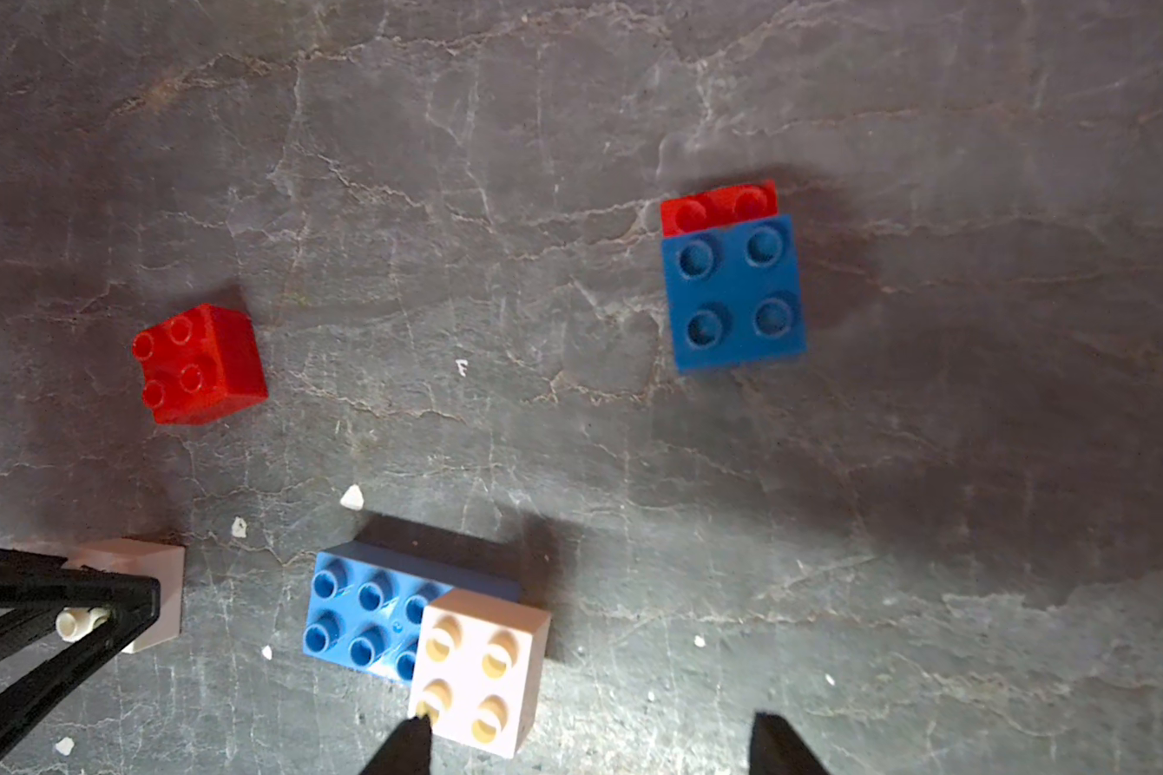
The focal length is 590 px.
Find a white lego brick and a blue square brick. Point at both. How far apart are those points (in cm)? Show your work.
White lego brick: pixel (474, 689), depth ≈ 15.6 cm
Blue square brick: pixel (728, 270), depth ≈ 14.3 cm
Gap in the image plane ≈ 12.0 cm
Depth gap = 15.6 − 14.3 = 1.3 cm
Total distance = √(gap in the image plane² + depth gap²) = √(12.0² + 1.3²) = 12.1 cm
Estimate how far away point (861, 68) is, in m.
0.174
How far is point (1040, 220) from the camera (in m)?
0.163
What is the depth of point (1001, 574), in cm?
16.4
